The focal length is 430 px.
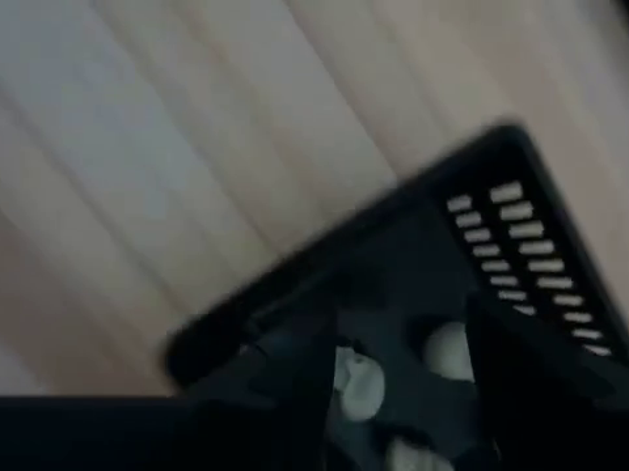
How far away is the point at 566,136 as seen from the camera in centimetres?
17.8

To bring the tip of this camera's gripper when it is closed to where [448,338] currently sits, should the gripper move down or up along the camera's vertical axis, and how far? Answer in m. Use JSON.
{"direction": "down", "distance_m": 0.019}

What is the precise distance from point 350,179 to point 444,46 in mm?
67

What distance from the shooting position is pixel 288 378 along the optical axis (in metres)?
0.066

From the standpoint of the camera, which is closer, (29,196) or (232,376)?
(232,376)

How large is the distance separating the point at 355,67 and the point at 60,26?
0.099 m

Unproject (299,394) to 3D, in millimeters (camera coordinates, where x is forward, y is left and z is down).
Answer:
(71, 2, 26)

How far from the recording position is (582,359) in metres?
0.066

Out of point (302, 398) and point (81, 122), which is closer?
point (302, 398)

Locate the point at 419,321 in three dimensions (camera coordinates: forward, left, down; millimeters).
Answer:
(165, -42, 34)

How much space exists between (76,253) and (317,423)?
10.6cm

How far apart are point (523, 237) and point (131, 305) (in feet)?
0.437

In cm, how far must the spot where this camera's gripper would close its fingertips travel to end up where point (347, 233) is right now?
2.3

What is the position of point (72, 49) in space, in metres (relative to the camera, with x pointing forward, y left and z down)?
(0.148, 0.079, -0.061)

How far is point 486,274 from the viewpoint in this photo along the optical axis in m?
0.162

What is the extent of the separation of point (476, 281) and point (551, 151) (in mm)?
67

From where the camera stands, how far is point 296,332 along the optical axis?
8.3 centimetres

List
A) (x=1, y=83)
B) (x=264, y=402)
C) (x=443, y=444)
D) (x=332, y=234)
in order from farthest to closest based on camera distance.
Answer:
(x=443, y=444) → (x=1, y=83) → (x=332, y=234) → (x=264, y=402)

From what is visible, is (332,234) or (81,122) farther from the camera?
(81,122)

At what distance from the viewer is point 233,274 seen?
0.157 m

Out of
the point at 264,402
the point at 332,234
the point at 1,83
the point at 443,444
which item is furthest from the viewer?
the point at 443,444

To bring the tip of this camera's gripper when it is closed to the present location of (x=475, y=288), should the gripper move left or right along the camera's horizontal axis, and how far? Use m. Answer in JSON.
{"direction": "right", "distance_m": 0.044}

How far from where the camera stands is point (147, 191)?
0.152 meters

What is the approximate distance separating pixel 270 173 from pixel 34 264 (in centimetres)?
8.2

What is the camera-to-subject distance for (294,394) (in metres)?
0.068

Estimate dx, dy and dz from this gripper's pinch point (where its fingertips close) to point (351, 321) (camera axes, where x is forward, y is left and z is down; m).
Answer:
(0.053, 0.007, 0.013)

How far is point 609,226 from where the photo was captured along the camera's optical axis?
182 mm
